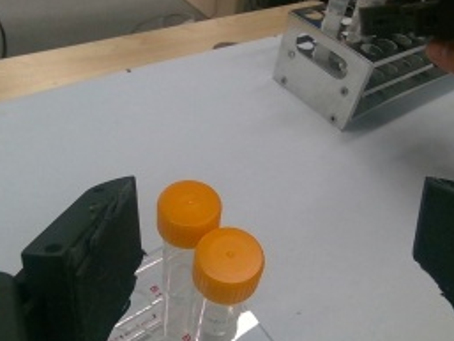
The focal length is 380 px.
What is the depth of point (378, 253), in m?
0.273
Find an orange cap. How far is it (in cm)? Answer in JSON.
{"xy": [228, 255], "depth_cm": 11.1}
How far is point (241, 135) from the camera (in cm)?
33.8
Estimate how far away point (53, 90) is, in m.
0.342
